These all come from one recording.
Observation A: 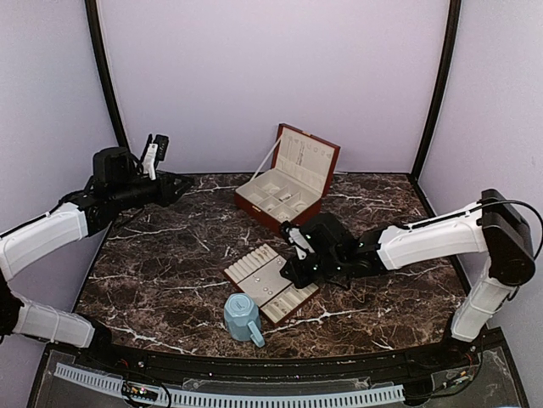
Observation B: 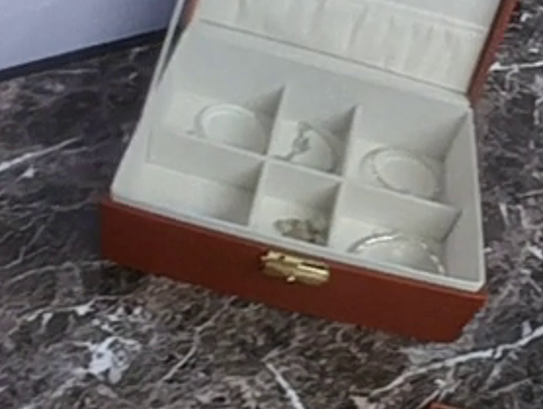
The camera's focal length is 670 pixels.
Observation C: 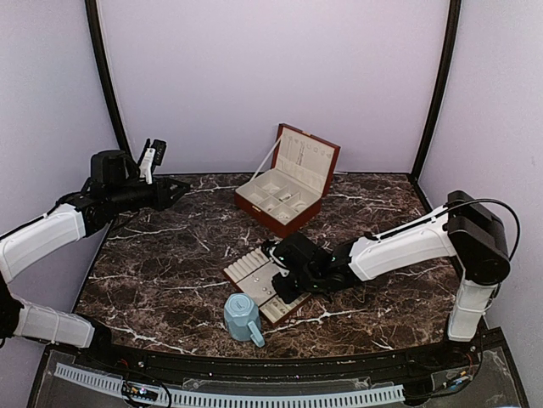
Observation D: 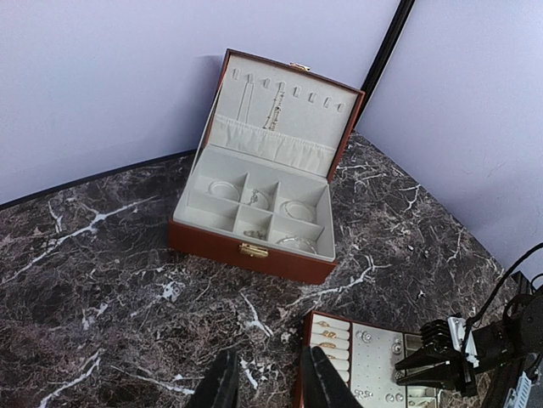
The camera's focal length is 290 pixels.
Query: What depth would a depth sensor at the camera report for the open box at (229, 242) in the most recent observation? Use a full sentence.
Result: Relative to the camera, the open box at (229, 242) in the most recent observation sits at a depth of 37.1 cm.
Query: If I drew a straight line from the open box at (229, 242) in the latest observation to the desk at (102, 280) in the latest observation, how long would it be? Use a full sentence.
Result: The vector from the open box at (229, 242) in the latest observation to the desk at (102, 280) in the latest observation has a length of 17.7 cm.
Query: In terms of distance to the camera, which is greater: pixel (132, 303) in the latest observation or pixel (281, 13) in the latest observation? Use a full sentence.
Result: Of pixel (132, 303) in the latest observation and pixel (281, 13) in the latest observation, the more distant from the viewpoint is pixel (281, 13) in the latest observation.
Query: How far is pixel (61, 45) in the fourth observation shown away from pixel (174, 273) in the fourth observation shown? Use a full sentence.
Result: From pixel (61, 45) in the fourth observation shown to pixel (174, 273) in the fourth observation shown it is 35.1 cm.
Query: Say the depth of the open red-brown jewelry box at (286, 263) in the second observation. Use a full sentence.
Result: As far as I can tell, the open red-brown jewelry box at (286, 263) in the second observation is 37.3 cm from the camera.
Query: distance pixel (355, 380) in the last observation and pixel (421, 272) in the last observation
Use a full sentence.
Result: Taking depth into account, pixel (355, 380) in the last observation and pixel (421, 272) in the last observation are 28.5 cm apart.
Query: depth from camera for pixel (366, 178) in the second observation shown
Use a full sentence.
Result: Pixel (366, 178) in the second observation shown lies at roughly 49.4 cm from the camera.
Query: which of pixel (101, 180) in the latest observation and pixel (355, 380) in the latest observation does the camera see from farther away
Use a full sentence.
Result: Looking at pixel (101, 180) in the latest observation and pixel (355, 380) in the latest observation, the one further back is pixel (101, 180) in the latest observation.
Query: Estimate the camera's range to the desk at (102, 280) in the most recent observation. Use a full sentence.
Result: Relative to the camera, the desk at (102, 280) in the most recent observation sits at a depth of 32.8 cm.
